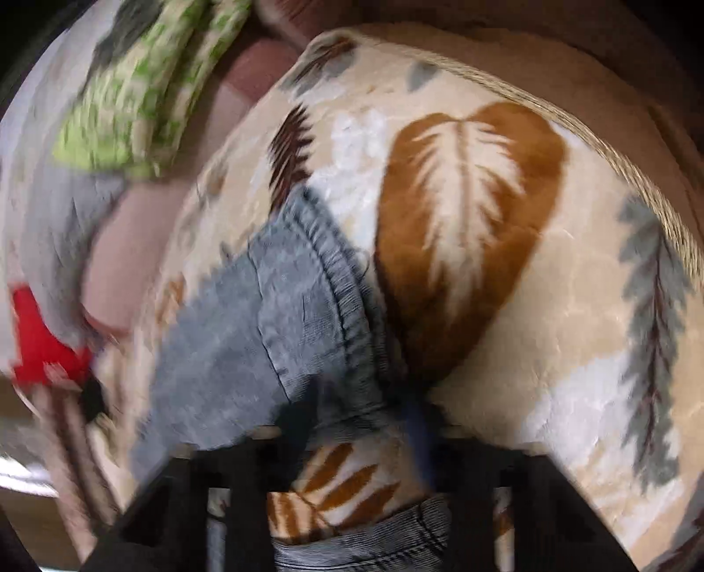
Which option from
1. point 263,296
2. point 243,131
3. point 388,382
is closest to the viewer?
point 388,382

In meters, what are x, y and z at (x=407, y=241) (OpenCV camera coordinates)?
(0.024, -0.031, 0.122)

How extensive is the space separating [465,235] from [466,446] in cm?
8.1

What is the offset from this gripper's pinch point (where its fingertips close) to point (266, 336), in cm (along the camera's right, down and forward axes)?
(-5.5, -2.0, 2.5)

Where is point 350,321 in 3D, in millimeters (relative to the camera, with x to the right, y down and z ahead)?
(-3, 6, 124)

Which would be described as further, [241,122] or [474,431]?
[241,122]

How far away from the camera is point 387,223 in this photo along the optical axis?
0.430 ft

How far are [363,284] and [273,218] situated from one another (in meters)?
0.093

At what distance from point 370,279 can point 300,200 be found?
0.080 metres

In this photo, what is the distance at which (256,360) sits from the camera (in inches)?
6.13

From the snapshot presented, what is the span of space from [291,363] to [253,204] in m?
0.151

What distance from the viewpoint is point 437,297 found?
109 mm

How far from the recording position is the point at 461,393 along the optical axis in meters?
0.096

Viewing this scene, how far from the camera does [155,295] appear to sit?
36.5cm

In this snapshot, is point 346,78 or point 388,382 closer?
point 388,382

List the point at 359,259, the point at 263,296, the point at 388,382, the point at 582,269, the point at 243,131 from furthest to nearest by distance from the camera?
1. the point at 243,131
2. the point at 263,296
3. the point at 359,259
4. the point at 388,382
5. the point at 582,269

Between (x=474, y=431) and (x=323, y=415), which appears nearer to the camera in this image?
(x=474, y=431)

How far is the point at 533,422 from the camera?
0.078 m

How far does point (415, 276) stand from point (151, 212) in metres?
0.488

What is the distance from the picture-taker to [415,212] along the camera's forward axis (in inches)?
4.78

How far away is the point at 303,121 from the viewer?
0.654 ft

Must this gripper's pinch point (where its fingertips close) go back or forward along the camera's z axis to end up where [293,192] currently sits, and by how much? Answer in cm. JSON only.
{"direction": "forward", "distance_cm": 4.8}

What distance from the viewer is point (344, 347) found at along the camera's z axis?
12.3 centimetres

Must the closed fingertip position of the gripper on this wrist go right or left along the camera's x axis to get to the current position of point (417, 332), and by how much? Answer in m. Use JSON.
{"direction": "right", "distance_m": 0.025}

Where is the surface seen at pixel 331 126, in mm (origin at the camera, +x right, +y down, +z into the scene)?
(-19, -141, 175)

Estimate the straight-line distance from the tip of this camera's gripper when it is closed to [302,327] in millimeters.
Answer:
41
